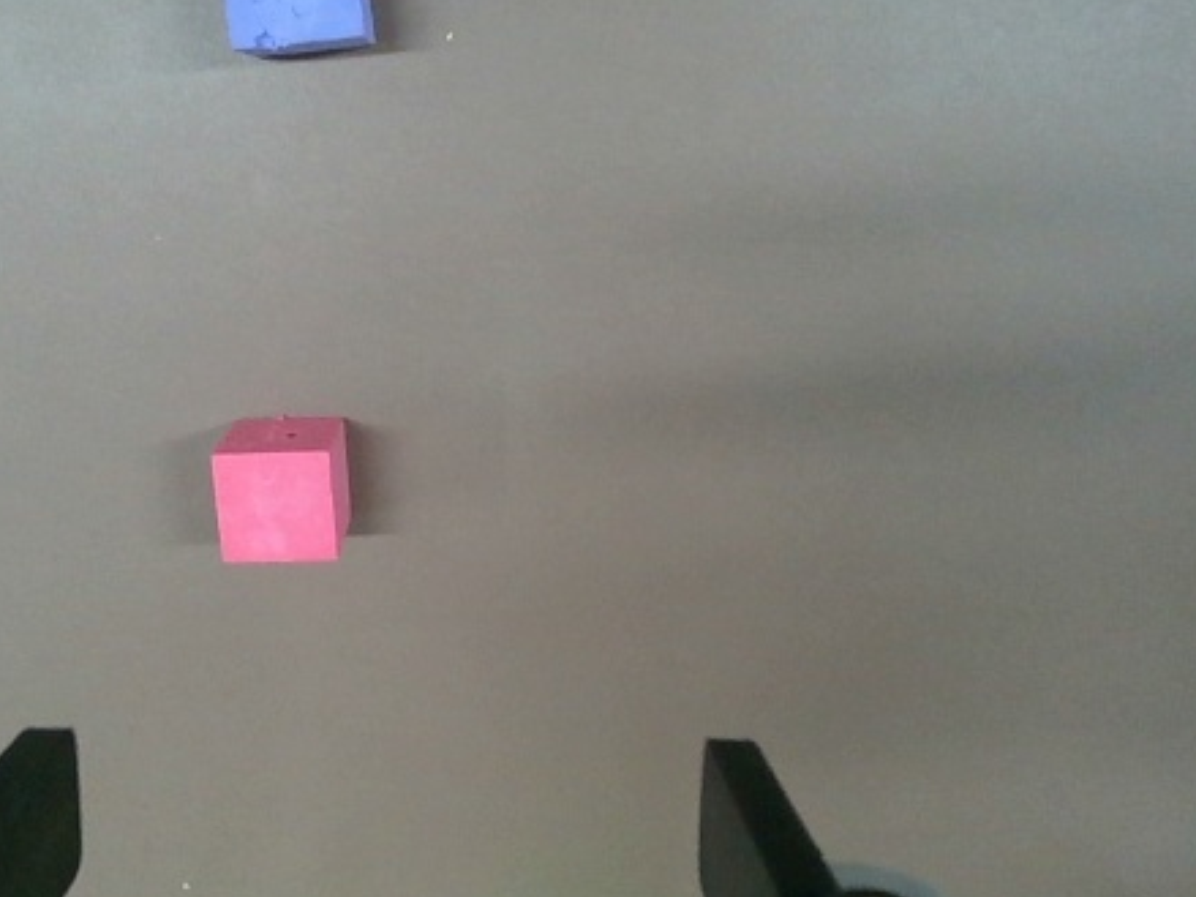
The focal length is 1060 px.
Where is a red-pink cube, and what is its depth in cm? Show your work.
Location: (281, 497)
Opposite edges: (281, 418), (281, 560)
Span in pixels = 560 − 418 = 142 px
Physical span ≈ 7.6 cm
Distance = focal length × physical span / span in pixels = 1060 × 7.6 / 142 = 56.7 cm
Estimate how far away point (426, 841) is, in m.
0.653
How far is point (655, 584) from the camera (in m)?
0.605
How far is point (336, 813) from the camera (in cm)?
64.8
